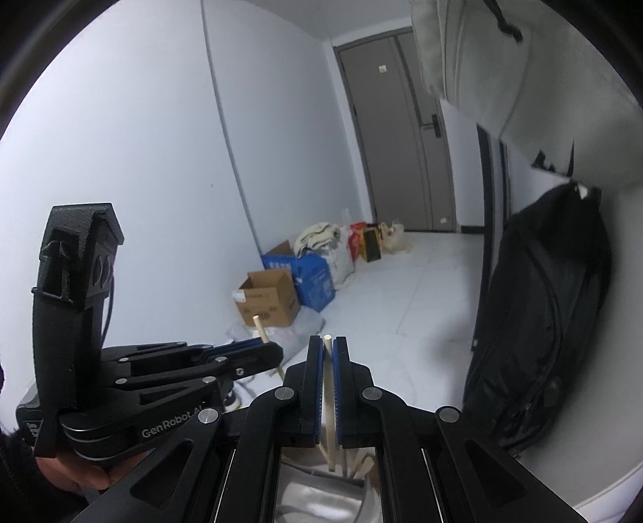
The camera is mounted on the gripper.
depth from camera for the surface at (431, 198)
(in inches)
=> approximately 81.6 inches
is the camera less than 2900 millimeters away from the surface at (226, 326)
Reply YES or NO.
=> YES
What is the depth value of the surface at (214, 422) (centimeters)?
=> approximately 6.1 centimeters
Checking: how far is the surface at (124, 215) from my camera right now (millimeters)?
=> approximately 706 millimeters
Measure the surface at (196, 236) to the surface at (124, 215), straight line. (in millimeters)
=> approximately 372 millimeters
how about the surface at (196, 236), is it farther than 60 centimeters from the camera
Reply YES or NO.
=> YES
